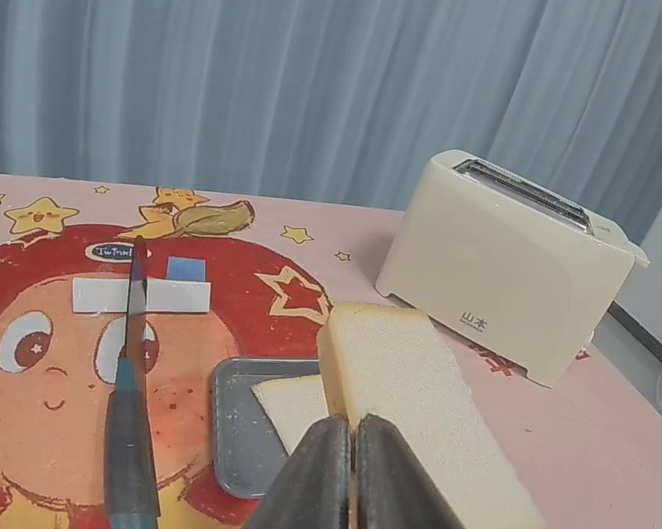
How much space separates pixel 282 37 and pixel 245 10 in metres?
0.112

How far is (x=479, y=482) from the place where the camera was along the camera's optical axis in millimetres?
87

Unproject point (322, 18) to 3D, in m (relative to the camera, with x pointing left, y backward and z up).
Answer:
(0.024, -0.848, 0.613)

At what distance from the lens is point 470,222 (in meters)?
0.342

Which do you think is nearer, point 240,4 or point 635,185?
point 240,4

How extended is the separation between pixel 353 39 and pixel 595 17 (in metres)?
0.959

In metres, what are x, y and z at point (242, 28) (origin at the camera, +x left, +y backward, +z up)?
(0.217, -0.810, 0.563)

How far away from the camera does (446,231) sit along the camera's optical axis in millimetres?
358

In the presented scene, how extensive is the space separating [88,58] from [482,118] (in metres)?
1.177

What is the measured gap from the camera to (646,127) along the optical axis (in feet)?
4.640

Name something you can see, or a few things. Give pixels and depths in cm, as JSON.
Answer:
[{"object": "held bread", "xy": [423, 443], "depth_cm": 9.0}]

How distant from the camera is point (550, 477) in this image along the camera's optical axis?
26.7 cm

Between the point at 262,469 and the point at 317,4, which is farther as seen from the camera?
the point at 317,4

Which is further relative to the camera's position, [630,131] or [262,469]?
[630,131]

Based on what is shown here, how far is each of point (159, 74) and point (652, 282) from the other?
2651 millimetres

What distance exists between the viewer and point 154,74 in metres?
0.815

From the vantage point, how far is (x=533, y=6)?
975 millimetres

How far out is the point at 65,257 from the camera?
33.5 cm
